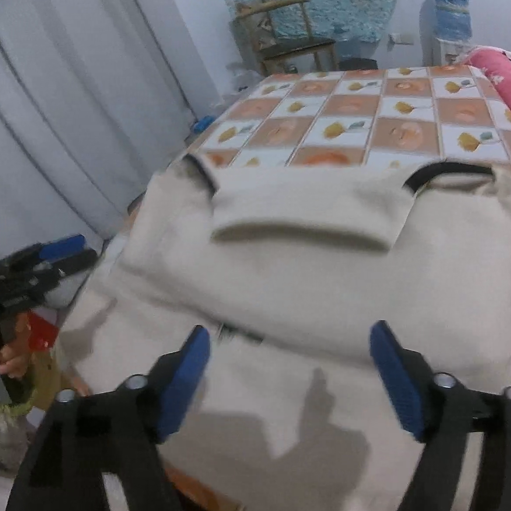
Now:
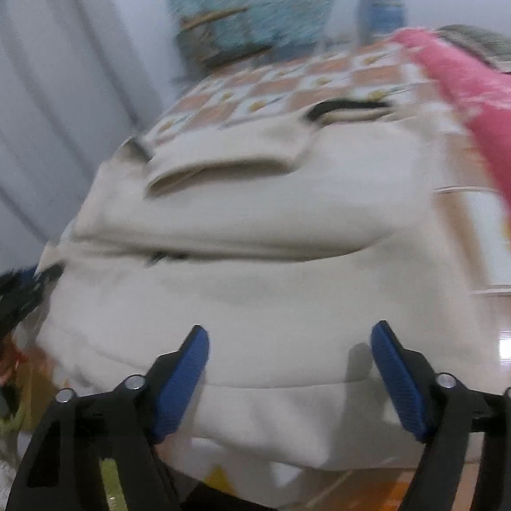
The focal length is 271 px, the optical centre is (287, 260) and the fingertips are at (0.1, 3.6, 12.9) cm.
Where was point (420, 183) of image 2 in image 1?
out of view
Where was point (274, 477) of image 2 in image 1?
out of view
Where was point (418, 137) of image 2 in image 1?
out of view
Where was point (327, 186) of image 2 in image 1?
[424, 287]
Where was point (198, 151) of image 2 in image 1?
[278, 201]
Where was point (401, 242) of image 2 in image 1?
[490, 378]
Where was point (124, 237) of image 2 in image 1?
[186, 291]
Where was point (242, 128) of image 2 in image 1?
[330, 176]
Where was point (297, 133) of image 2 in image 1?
[397, 206]
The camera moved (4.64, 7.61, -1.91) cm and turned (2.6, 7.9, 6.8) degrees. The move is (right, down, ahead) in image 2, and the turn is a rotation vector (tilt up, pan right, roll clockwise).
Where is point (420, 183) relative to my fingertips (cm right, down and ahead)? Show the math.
Match in image 1: out of view, so can't triangulate
Depth ~ 17.6 cm
Right of the camera ~ 9.8 cm
Down from the camera ~ -5.7 cm
From the fingertips = (right, down, depth) - fingertips = (9.8, -5.7, 17.6) - (0.1, 3.6, 12.9) = (9.7, -9.3, 4.7) cm
If I closed now, would that point be between the fingertips? no
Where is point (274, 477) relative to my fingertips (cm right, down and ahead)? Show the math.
Match in image 1: out of view, so can't triangulate
Depth ~ 11.6 cm
Right of the camera ~ -0.7 cm
Down from the camera ~ 12.2 cm
From the fingertips = (right, down, depth) - fingertips = (-0.7, 12.2, 11.6) - (0.1, 3.6, 12.9) = (-0.8, 8.6, -1.3) cm
If I closed now, would that point be between the fingertips? no
